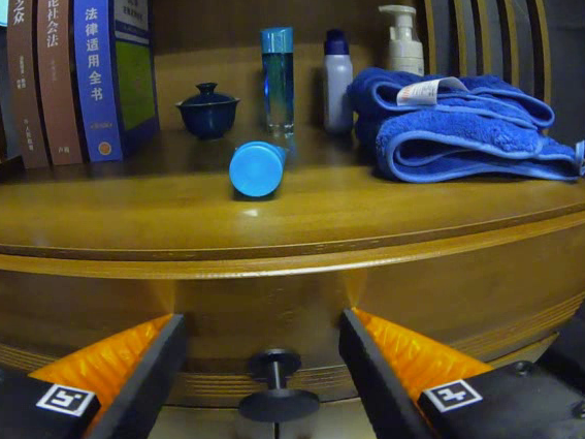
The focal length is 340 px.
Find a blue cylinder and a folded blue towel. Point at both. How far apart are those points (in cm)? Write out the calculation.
Blue cylinder: pixel (257, 168), depth: about 18.5 cm
Folded blue towel: pixel (463, 124), depth: about 18.4 cm
Gap in the image plane: about 13.5 cm
Depth gap = 18.5 - 18.4 = 0.1 cm
Total distance = sqrt(gap in the image plane^2 + depth gap^2) = sqrt(13.5^2 + 0.1^2) = 13.5 cm
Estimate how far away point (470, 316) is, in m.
0.14
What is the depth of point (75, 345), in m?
0.14
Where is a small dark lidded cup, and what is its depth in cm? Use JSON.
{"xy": [208, 111], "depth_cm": 35.2}
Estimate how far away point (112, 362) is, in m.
0.09
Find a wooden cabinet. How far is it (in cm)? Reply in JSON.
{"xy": [252, 295], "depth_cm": 12.7}
